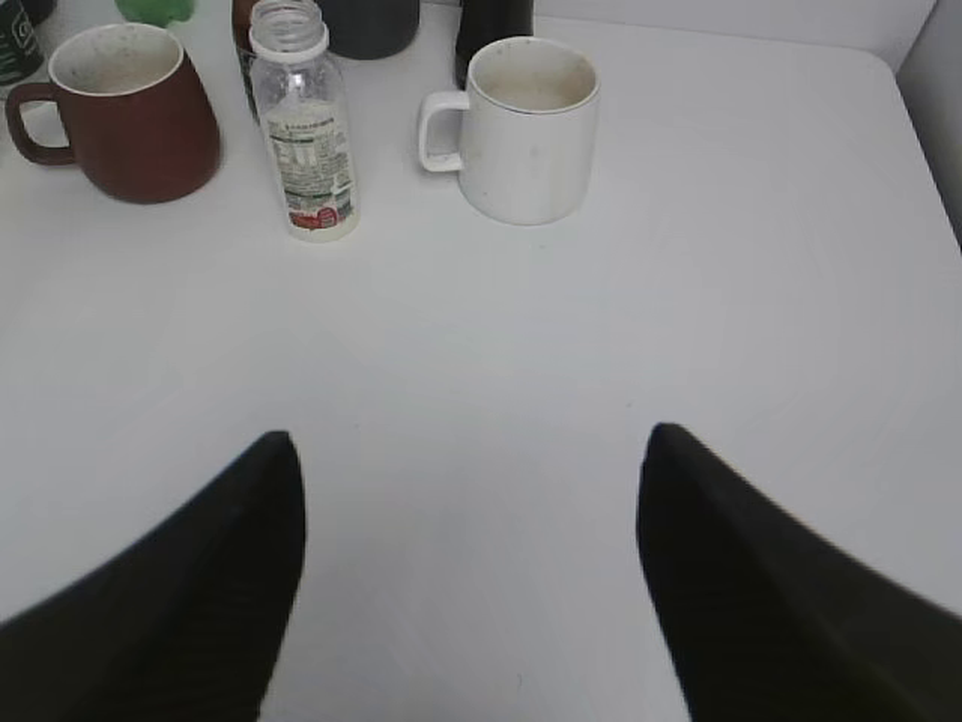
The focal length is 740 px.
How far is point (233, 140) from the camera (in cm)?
52.3
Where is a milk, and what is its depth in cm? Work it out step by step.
Position in the image: (304, 122)
Opposite edges: (259, 125), (344, 112)
Span in pixels = sqrt((344 - 259)^2 + (125 - 112)^2) = 86 px
True span: about 4.6 cm
Depth = focal length * true span / span in pixels = 740 * 4.6 / 86 = 39.6 cm
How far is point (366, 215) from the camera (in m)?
0.477
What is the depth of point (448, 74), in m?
0.579
